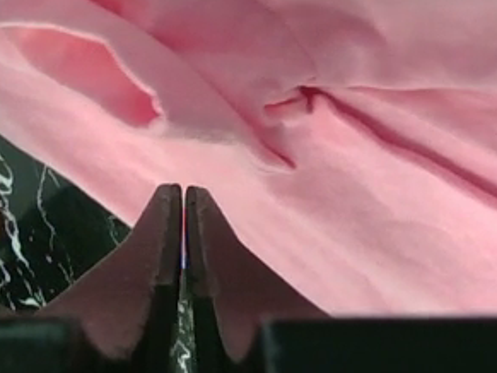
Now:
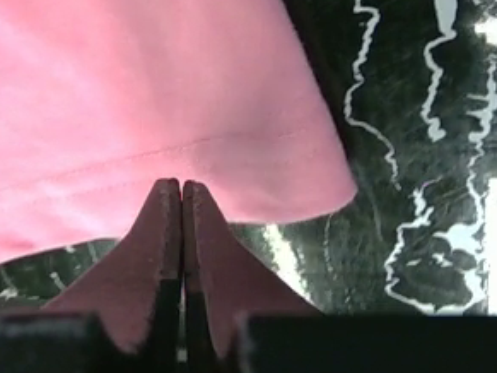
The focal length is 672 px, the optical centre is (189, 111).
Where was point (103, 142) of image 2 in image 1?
out of view
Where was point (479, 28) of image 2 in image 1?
out of view
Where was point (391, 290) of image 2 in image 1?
out of view
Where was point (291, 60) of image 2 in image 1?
out of view
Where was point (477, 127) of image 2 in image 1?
out of view
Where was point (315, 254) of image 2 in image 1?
out of view
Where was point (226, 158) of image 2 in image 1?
out of view
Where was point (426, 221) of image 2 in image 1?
out of view
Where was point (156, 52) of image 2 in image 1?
out of view
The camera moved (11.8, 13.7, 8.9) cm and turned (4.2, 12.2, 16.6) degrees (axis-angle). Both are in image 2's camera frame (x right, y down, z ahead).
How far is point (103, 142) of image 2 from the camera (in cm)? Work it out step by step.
Match in image 1: out of view, so can't triangulate
Depth ≈ 16.4 cm
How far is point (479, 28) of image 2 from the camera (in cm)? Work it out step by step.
Match in image 1: out of view, so can't triangulate
Depth ≈ 12.8 cm
